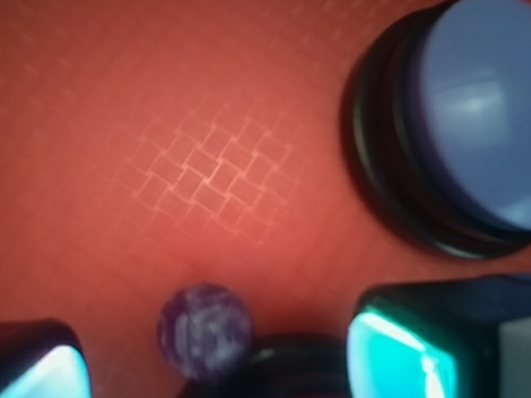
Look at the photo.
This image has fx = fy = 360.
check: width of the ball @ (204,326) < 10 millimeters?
no

